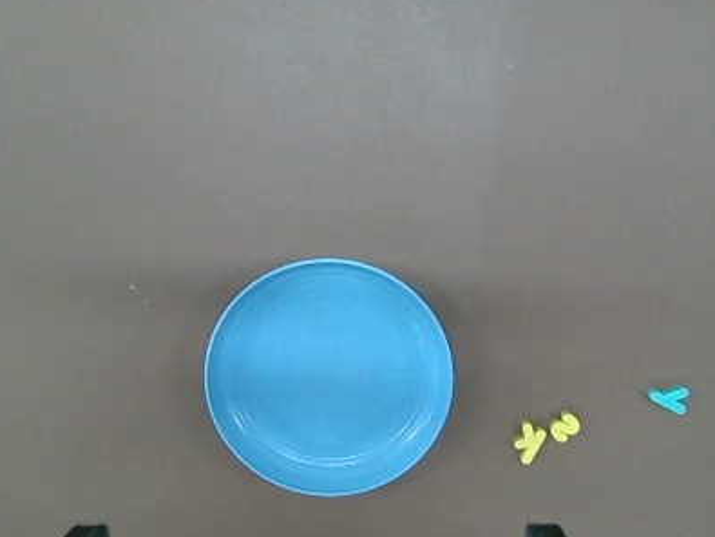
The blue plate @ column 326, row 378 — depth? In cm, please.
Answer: 57.6 cm
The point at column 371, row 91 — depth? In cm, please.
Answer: 54.1 cm
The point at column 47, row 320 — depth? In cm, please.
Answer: 57.2 cm
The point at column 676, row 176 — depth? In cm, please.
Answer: 55.3 cm
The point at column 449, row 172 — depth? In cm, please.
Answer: 55.2 cm
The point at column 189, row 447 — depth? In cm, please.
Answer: 59.1 cm
